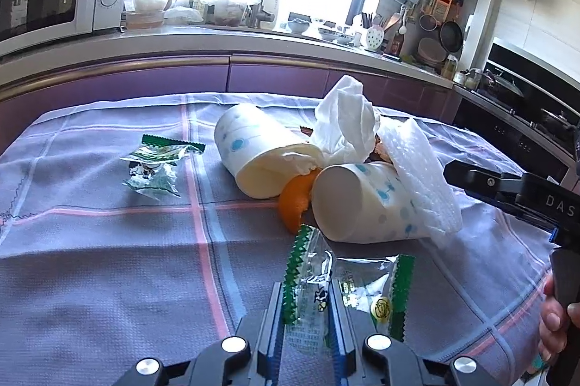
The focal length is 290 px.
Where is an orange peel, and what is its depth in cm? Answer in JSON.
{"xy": [294, 198], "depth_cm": 19.6}
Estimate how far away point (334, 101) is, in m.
0.216
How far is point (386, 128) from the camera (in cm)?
20.9
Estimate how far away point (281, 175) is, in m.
0.208
